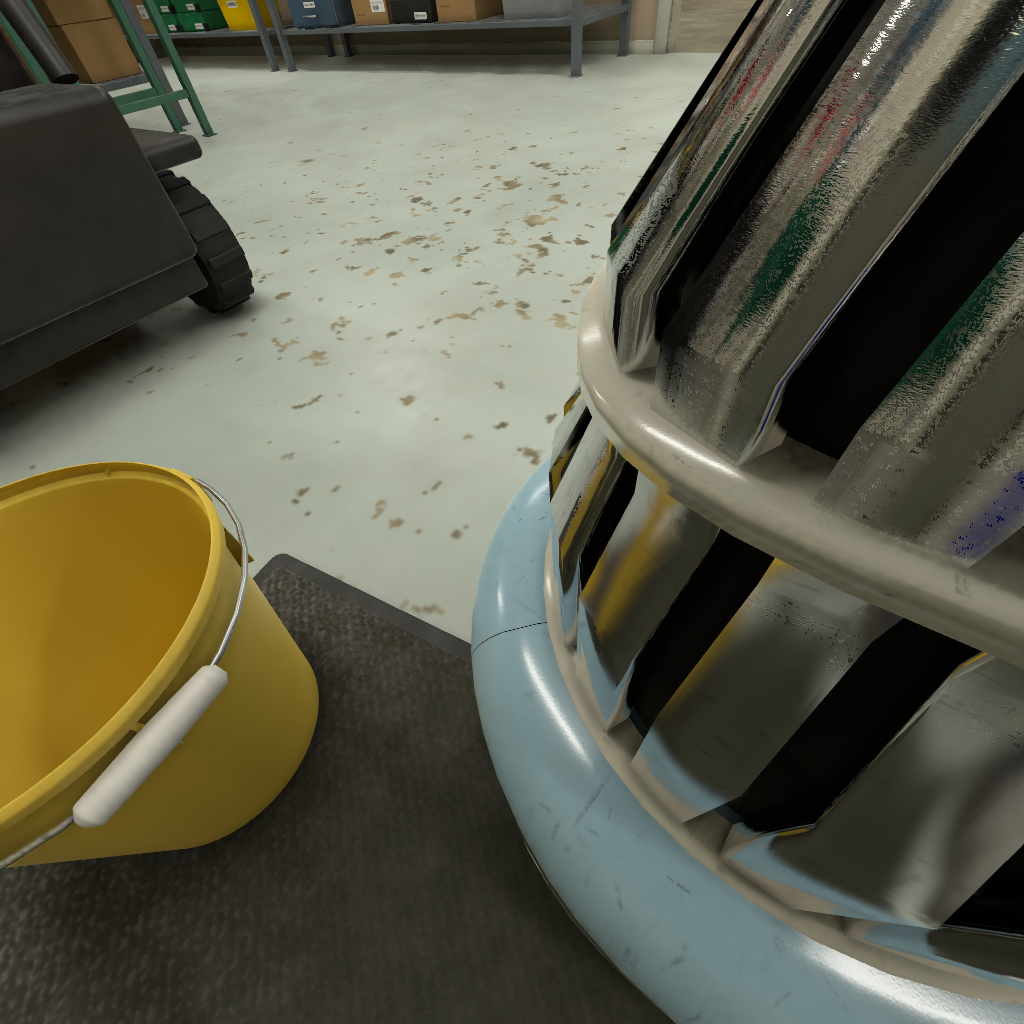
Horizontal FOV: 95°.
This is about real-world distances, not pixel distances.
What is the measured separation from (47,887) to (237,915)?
0.611 ft

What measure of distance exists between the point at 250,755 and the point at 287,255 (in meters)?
1.372

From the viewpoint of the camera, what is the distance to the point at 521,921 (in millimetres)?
382

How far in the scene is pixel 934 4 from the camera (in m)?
0.067

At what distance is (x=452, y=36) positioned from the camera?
338.8cm

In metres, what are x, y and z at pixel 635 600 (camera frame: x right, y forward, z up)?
(0.042, 0.157, -0.030)

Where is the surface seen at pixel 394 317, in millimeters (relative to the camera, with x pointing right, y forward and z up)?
(-262, 1041, 433)

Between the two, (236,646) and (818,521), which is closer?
(818,521)

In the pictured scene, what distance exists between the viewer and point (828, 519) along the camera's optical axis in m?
0.094

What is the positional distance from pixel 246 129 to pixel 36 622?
9.844 feet

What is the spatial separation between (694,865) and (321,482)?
67.5 centimetres

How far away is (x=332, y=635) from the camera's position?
1.827ft

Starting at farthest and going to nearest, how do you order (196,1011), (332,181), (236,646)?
(332,181) → (196,1011) → (236,646)

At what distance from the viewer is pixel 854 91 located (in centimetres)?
7.4

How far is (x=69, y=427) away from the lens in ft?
2.870

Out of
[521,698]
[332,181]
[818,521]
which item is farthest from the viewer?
[332,181]

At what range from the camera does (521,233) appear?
4.200 feet

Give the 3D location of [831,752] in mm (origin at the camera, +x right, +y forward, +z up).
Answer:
(96, 140, -72)

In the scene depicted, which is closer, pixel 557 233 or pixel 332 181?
pixel 557 233

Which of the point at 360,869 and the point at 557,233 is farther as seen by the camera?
the point at 557,233

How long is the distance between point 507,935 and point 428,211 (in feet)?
5.501

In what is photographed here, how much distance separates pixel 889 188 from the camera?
73mm

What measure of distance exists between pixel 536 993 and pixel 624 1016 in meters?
0.065
